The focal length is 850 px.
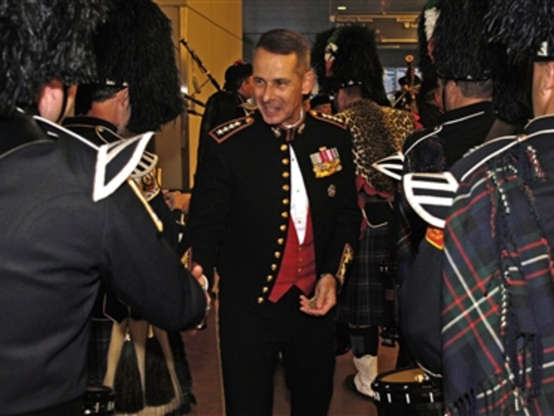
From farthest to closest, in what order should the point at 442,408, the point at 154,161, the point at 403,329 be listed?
the point at 154,161
the point at 442,408
the point at 403,329

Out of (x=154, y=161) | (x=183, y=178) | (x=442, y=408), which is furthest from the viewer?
(x=183, y=178)

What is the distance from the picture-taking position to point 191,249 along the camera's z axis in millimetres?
2925

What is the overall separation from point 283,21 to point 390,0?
21.3 ft

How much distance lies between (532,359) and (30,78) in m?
1.12

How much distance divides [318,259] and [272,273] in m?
0.21

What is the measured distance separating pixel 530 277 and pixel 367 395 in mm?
3261

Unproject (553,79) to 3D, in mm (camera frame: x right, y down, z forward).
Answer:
(596, -276, 1833)

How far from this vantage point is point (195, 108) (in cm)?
984

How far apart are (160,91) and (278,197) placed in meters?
0.93

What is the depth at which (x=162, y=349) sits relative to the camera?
3.47 meters

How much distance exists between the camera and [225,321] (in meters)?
3.03

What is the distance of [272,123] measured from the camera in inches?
121

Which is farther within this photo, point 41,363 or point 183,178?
point 183,178

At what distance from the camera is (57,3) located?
1.64m

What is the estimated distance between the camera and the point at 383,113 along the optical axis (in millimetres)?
4826

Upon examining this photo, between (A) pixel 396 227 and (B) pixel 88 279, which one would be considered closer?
(B) pixel 88 279

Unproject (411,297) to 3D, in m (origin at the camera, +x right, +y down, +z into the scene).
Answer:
(0.30, 0.20, 1.88)

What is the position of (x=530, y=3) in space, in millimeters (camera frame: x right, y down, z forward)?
(545, -441, 1832)

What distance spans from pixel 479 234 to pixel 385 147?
3.06 m

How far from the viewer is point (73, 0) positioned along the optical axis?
5.51ft

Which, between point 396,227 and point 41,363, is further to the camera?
point 396,227

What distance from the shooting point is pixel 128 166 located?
1.64 metres
